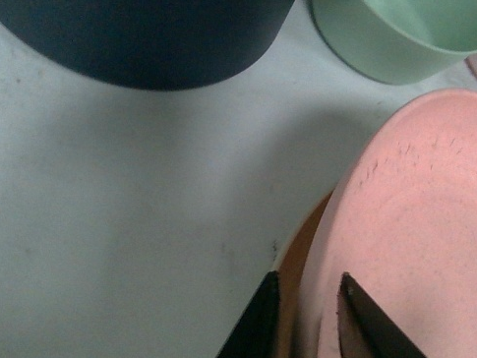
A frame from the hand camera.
the pink plate at (452, 220) separation from fingertips = 4.3 inches.
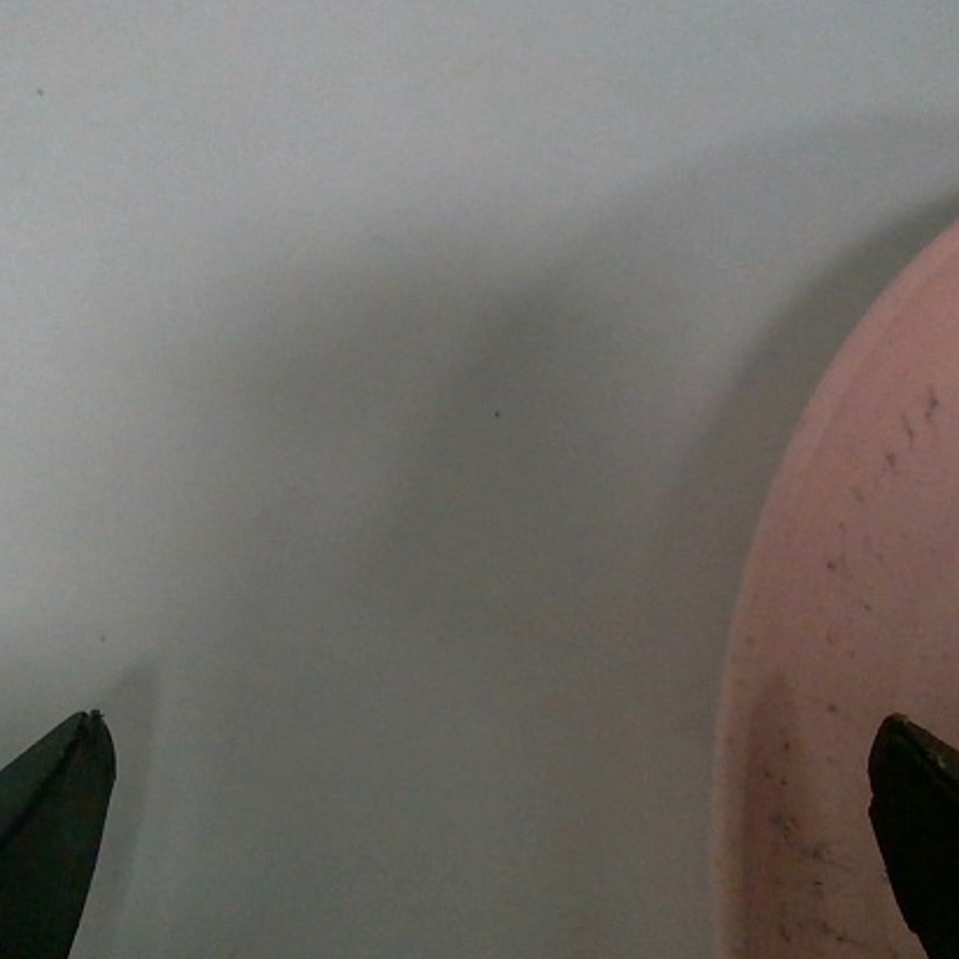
the pink plate at (939, 571) separation from fingertips = 2.8 inches.
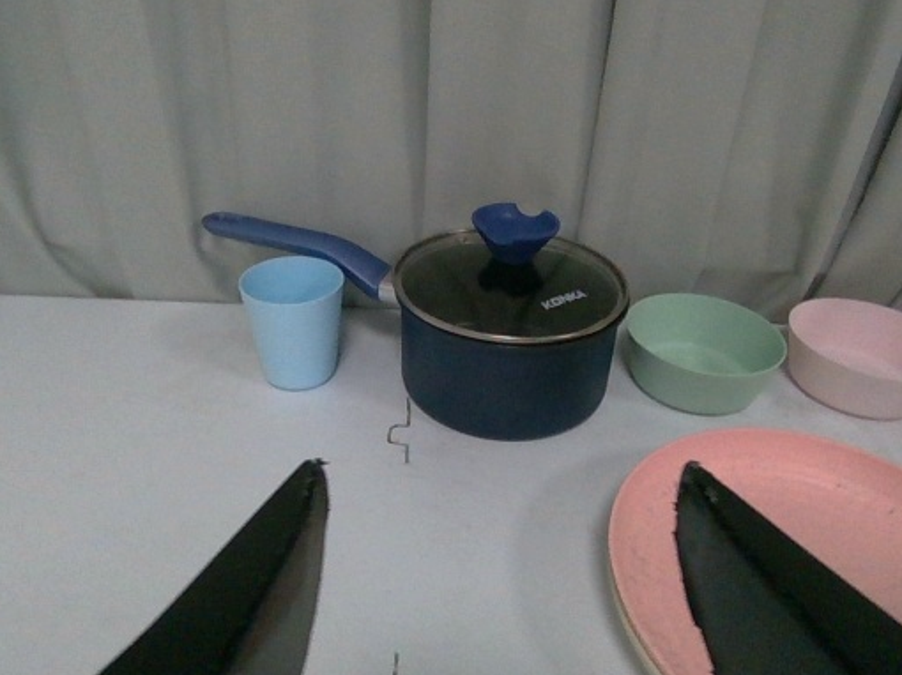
the pink plate at (888, 529) separation from fingertips = 17.2 inches.
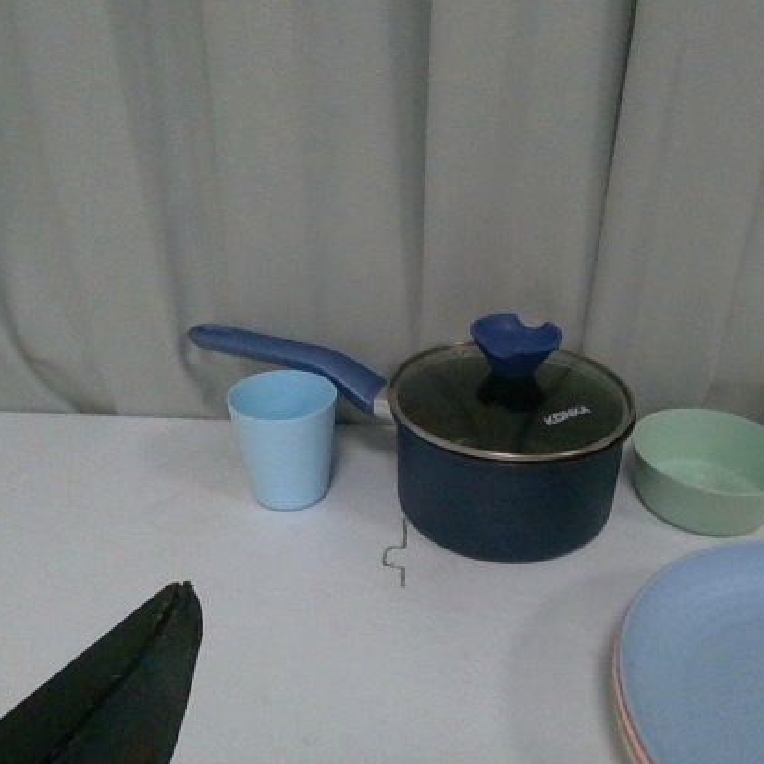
the light blue plate at (709, 646) separation from fingertips = 14.9 inches.
